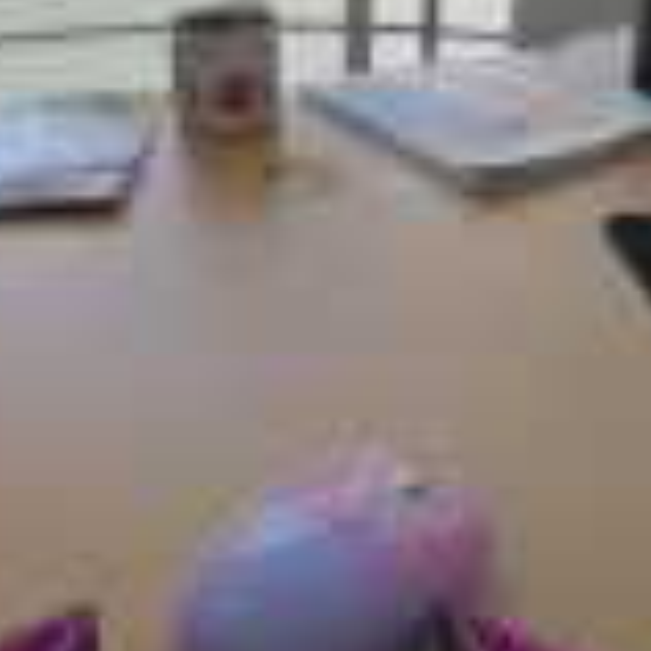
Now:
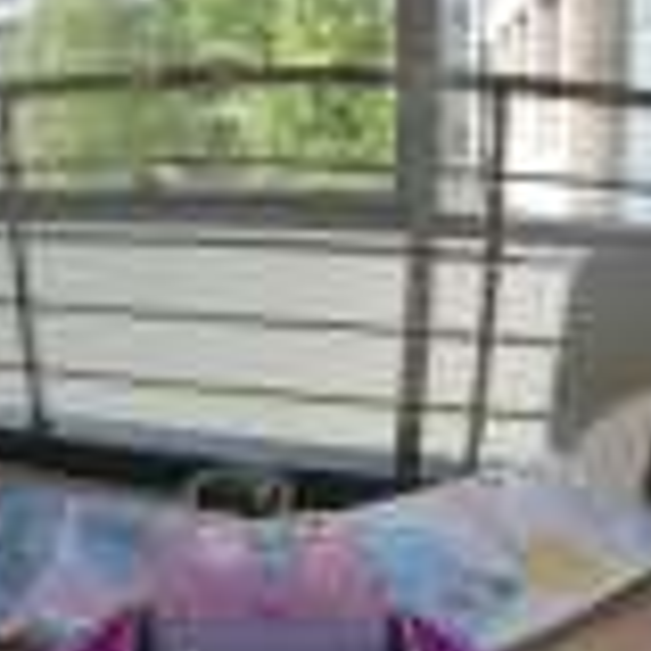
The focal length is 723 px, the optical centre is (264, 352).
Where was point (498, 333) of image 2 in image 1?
[443, 27]
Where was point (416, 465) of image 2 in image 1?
hidden
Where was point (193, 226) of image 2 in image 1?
out of view
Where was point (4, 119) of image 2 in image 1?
out of view
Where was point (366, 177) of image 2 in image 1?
out of view
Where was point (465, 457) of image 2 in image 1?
hidden
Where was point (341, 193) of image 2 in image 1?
out of view
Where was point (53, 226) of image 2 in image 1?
out of view
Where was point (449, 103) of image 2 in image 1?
out of view
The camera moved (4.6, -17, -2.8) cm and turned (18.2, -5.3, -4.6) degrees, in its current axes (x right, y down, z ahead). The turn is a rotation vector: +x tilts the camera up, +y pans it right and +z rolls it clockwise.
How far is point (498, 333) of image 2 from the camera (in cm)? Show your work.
Same point in image 1: (443, 27)
Lens distortion: too large to triangulate
Depth by eye ≈ 172.8 cm
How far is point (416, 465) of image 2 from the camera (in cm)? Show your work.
Same point in image 1: hidden, so can't triangulate
Depth by eye ≈ 192.5 cm
